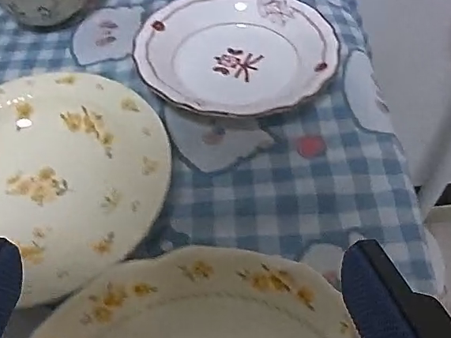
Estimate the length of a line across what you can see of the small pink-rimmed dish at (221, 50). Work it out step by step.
True size: about 17.4 cm
Edges: (134, 42), (338, 61)
Size in the image = sqrt((338 - 134)^2 + (61 - 42)^2) = 205 px
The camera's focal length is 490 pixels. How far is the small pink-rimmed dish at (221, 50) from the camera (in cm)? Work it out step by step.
Distance = focal length * true size / size in the image = 490 * 17.4 / 205 = 41.6 cm
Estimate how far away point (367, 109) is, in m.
0.379
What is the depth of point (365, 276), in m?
0.098
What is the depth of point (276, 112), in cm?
35.3
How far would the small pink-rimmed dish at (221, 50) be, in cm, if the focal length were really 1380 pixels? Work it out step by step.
Distance = focal length * true size / size in the image = 1380 * 17.4 / 205 = 117.1 cm
